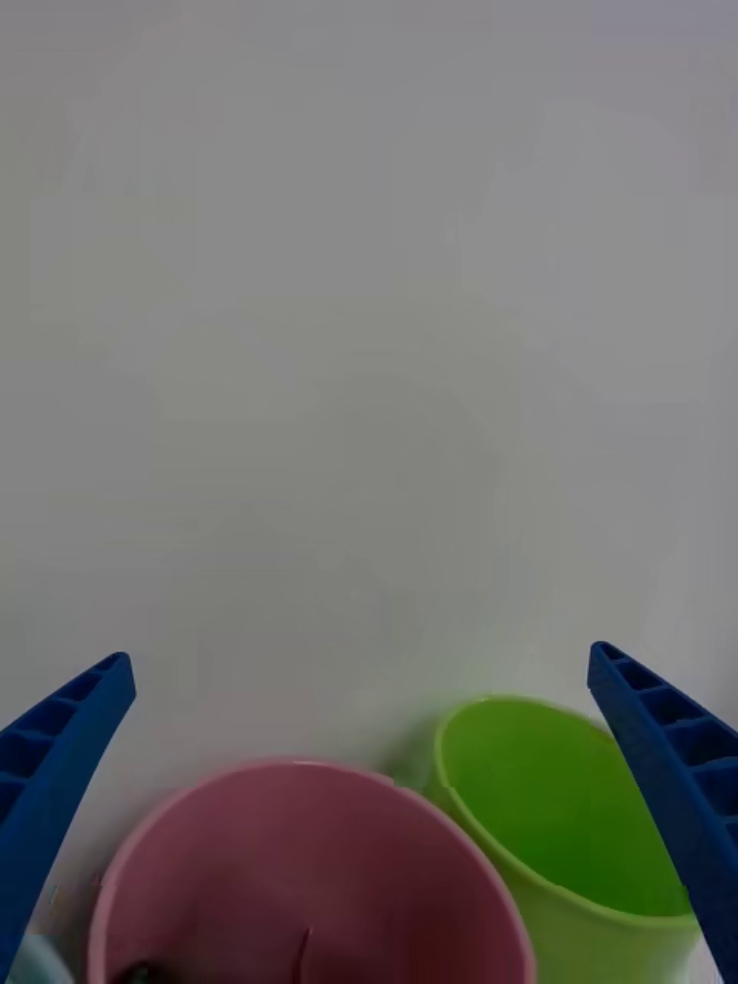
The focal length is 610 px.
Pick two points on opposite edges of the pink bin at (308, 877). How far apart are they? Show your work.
True size ≈ 16.2 cm
Edges: (106, 872), (495, 872)
Size in the image = 495 - 106 = 389 px
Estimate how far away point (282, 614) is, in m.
0.29
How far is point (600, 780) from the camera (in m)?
0.40
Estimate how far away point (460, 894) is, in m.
0.27
